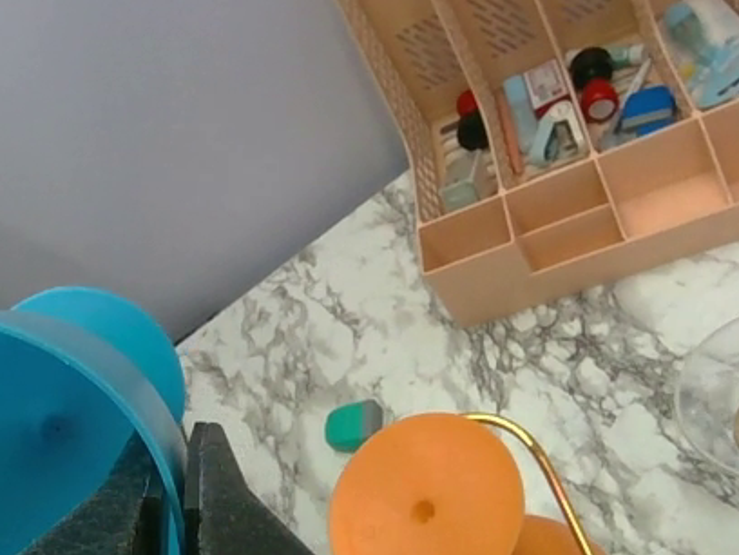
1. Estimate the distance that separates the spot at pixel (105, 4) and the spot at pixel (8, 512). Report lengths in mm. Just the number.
711
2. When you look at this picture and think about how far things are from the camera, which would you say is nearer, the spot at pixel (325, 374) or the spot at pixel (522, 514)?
spot at pixel (522, 514)
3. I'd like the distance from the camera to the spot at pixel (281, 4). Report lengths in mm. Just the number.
851
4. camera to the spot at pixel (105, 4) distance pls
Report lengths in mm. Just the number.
773
